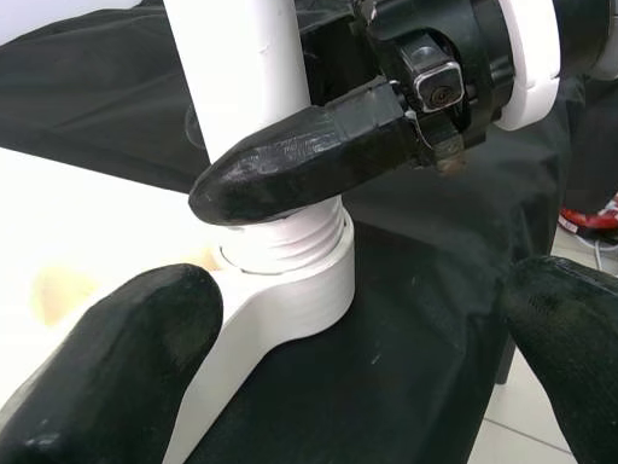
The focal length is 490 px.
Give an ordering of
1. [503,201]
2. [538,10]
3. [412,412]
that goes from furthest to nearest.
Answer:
1. [503,201]
2. [412,412]
3. [538,10]

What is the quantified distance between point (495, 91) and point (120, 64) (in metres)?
0.43

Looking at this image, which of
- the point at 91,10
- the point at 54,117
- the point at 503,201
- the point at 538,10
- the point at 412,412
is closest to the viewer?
the point at 538,10

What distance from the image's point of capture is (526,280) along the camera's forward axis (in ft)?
0.30

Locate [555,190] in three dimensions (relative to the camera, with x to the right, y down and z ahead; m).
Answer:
(0.134, -0.023, 0.267)

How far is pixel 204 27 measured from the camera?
0.454ft

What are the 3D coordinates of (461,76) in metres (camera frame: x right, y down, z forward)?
(0.038, -0.038, 0.122)

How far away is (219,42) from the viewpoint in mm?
139

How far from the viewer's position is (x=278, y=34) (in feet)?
0.45

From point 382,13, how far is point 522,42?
1.43 inches

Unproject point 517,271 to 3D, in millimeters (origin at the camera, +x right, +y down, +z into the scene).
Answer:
(41, 8, 96)

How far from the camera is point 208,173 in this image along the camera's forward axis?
0.14 metres

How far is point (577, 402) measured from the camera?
0.246 feet

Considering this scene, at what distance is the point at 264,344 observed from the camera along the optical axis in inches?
7.46

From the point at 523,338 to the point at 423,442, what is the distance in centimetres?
8.4

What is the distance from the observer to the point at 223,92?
0.469 feet

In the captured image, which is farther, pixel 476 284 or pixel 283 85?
pixel 476 284

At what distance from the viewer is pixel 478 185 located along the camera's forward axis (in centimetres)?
27.2

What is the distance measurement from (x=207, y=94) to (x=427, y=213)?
0.478 ft

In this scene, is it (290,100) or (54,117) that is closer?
(290,100)

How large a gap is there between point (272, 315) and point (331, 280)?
25 millimetres

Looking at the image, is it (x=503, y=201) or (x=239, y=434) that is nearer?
(x=239, y=434)

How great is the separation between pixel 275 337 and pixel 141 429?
12.5 centimetres
